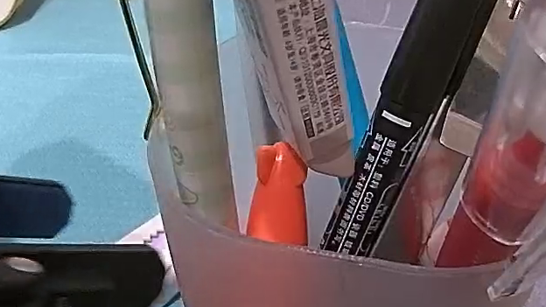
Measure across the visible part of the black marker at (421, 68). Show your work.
Actual size ≈ 1.3 cm
Edges: (392, 55), (457, 84)
Size in the image = sqrt((457 - 392)^2 + (84 - 55)^2) = 71 px
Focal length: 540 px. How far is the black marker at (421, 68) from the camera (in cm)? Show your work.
Depth = focal length * actual size / size in the image = 540 * 1.3 / 71 = 9.9 cm
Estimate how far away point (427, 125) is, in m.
0.098
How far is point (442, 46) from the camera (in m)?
0.094
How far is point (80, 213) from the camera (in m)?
0.191
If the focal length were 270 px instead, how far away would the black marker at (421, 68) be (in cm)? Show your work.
Depth = focal length * actual size / size in the image = 270 * 1.3 / 71 = 4.9 cm
